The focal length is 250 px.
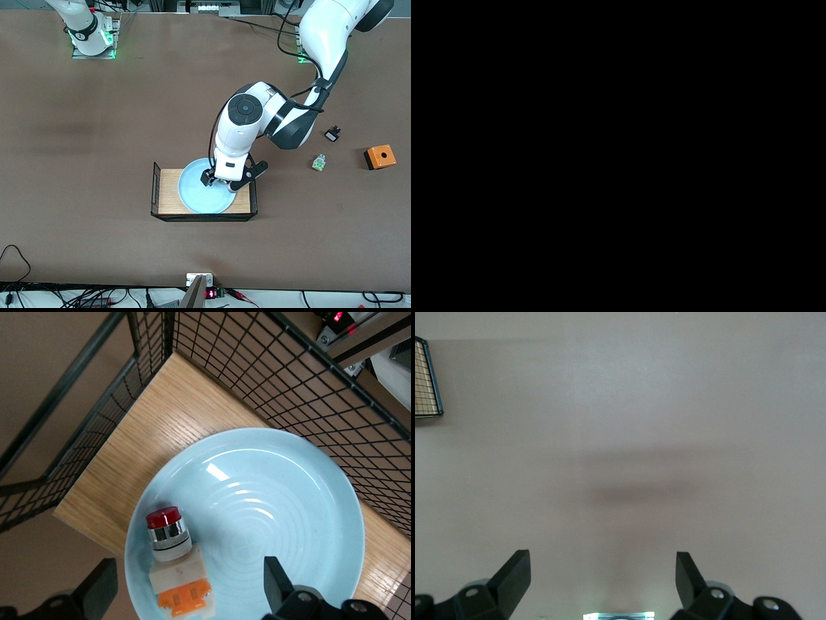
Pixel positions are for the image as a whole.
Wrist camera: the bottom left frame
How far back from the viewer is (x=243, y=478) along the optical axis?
196 mm

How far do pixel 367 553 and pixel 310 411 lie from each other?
16.5 cm

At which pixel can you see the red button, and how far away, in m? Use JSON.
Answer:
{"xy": [173, 562], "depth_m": 0.165}

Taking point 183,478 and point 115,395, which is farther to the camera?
point 183,478

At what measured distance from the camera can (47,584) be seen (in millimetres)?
332

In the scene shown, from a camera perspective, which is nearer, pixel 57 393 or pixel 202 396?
pixel 57 393

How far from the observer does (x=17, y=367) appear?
0.31 metres

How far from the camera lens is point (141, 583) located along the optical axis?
6.77 inches

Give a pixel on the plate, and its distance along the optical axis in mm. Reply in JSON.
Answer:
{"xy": [289, 504], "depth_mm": 205}

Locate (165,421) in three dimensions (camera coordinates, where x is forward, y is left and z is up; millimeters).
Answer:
(190, 32, 36)

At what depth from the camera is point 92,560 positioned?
0.34m

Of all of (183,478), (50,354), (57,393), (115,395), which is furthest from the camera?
(50,354)

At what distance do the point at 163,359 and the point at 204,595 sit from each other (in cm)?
17.9

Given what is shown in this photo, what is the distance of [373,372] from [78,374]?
45.8 cm

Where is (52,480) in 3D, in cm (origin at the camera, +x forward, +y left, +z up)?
(14.7, 9.3, -0.7)

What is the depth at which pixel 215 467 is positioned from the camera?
0.620 ft

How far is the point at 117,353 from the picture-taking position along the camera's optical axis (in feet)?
1.08

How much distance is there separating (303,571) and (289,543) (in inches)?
1.12

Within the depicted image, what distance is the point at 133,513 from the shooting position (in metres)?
0.17
